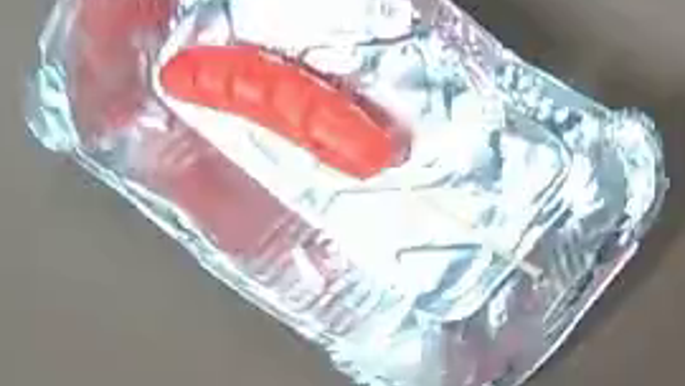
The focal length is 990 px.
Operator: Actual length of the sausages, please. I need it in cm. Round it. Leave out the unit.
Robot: 10
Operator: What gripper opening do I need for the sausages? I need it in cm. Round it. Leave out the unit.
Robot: 3
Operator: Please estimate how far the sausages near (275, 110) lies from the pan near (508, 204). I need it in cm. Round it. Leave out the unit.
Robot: 10
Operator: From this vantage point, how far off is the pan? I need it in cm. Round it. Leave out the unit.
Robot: 40
